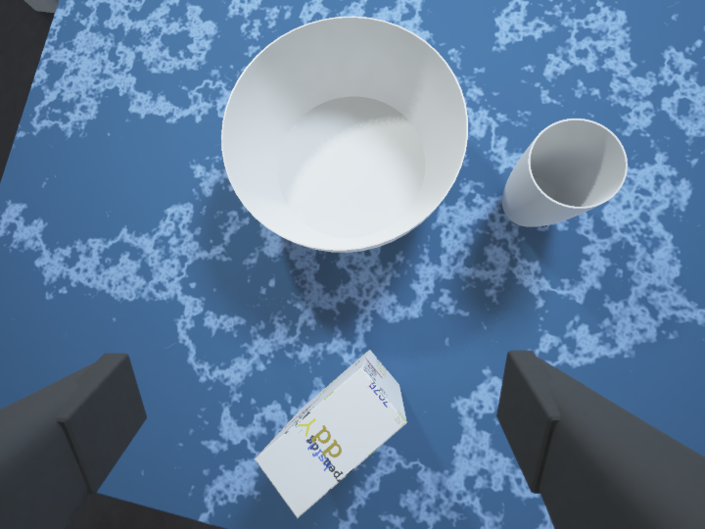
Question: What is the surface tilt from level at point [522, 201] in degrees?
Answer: 87 degrees.

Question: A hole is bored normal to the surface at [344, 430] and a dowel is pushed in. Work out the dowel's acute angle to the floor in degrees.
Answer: 90 degrees.

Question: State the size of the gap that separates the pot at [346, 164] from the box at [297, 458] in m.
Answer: 0.08 metres.

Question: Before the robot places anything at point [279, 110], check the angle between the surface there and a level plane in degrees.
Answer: 64 degrees.

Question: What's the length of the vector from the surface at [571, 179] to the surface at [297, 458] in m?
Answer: 0.31 metres.

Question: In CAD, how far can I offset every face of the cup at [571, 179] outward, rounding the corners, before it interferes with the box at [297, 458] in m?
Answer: 0.17 metres.

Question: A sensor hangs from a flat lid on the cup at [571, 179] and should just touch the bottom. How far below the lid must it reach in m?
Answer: 0.09 metres.

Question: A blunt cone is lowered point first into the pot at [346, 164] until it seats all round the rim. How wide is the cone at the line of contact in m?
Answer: 0.19 metres.

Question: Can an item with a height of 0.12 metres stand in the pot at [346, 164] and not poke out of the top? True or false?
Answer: False.

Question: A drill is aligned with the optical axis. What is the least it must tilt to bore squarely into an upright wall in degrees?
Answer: 81 degrees.

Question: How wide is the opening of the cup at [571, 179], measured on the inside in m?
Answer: 0.06 metres.

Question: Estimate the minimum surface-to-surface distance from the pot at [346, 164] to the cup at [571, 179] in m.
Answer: 0.04 metres.

